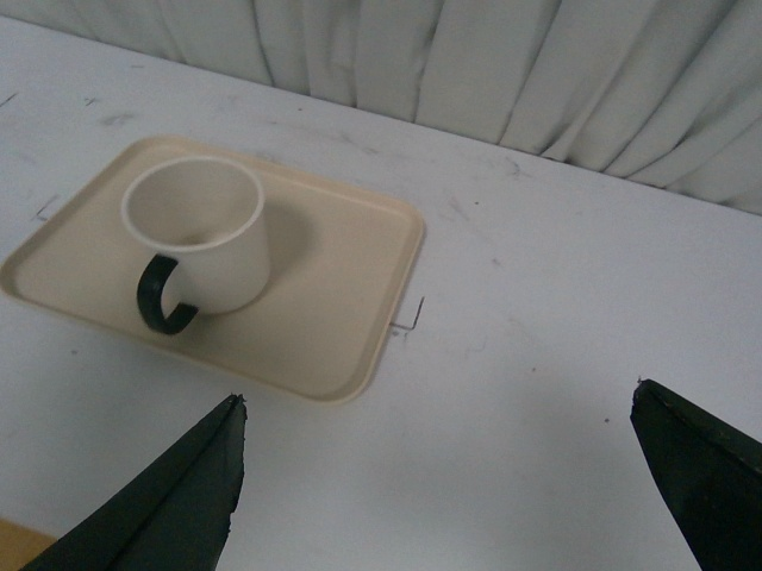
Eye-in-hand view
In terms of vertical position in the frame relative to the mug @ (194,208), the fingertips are further down.
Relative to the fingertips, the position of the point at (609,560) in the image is lower.
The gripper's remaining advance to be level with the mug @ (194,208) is 27.9cm.
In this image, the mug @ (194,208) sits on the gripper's left.
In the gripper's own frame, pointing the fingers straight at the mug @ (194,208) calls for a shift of 15.6cm left and 6.1cm down.
